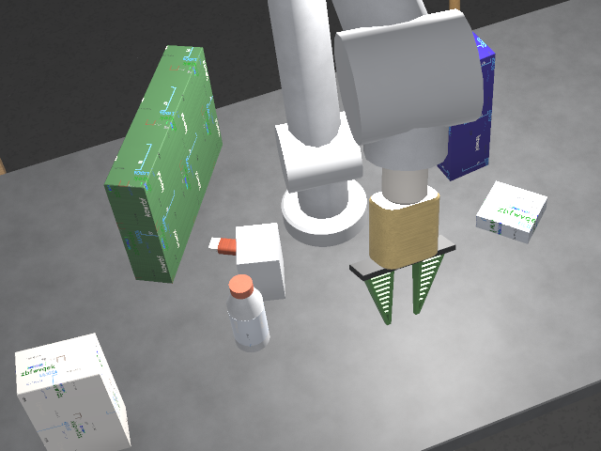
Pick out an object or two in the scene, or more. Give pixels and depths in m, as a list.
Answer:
- box (261, 258): 1.350 m
- bottle (247, 315): 1.294 m

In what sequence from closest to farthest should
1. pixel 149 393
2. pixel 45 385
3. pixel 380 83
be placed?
pixel 380 83, pixel 45 385, pixel 149 393

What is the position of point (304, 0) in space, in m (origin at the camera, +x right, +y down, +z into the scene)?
(0.005, -0.274, 1.234)

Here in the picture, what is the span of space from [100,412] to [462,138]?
646 mm

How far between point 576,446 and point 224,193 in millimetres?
939

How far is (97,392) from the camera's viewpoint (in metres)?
1.177

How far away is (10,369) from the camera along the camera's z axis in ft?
4.506

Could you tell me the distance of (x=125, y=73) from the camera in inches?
115.13

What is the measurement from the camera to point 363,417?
127.1cm

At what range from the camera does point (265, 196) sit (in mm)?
1545

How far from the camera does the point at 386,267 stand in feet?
2.999

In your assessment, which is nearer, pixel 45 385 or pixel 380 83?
pixel 380 83

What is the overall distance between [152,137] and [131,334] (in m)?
0.269

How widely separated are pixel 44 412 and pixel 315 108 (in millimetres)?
505

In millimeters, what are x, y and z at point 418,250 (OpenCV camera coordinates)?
(107, 23, 917)

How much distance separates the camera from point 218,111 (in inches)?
66.40

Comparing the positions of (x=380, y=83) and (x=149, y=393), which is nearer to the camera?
(x=380, y=83)

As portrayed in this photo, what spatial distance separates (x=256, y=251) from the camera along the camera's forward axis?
53.54 inches
